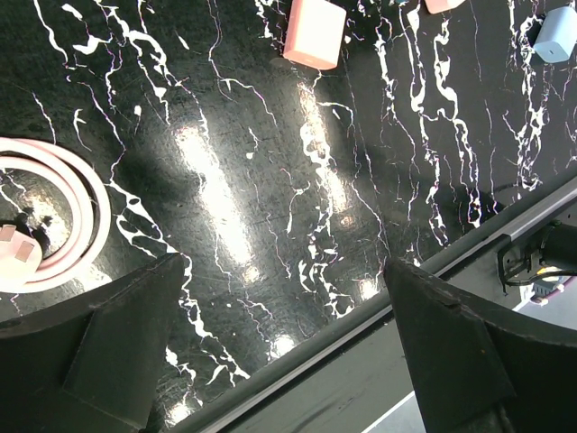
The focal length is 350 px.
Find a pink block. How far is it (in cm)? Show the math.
Pixel: (315, 22)
Edges: (289, 28), (342, 38)
Span in the image = √((342 − 289)² + (38 − 28)²) = 54 px
Real span ≈ 4.3 cm
Depth = focal length × real span / span in the image = 350 × 4.3 / 54 = 27.9 cm
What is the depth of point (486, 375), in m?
0.08
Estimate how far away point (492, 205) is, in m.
0.45
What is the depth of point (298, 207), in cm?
32.4
